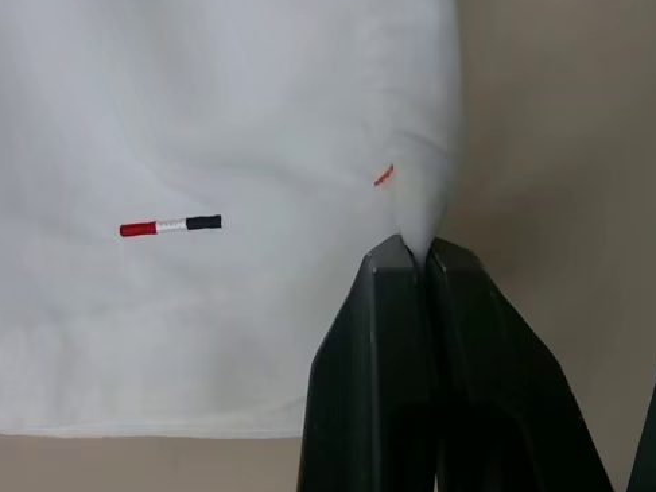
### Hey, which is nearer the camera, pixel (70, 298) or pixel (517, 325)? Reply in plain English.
I'd say pixel (517, 325).

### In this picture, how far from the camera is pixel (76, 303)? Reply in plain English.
The depth is 13.1 cm.

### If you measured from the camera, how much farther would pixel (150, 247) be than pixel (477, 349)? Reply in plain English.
Close to 6.0 cm.

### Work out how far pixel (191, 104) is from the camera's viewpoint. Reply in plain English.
Pixel (191, 104) sits about 11.8 cm away.

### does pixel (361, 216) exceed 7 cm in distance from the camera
Yes

